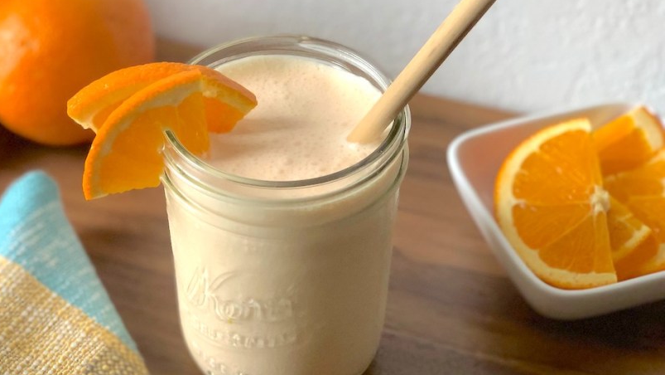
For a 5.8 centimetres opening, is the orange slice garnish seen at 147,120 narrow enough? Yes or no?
Yes.
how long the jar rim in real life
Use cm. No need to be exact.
9
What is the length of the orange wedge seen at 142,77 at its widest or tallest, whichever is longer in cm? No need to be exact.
6
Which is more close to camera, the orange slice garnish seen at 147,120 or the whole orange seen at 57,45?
orange slice garnish
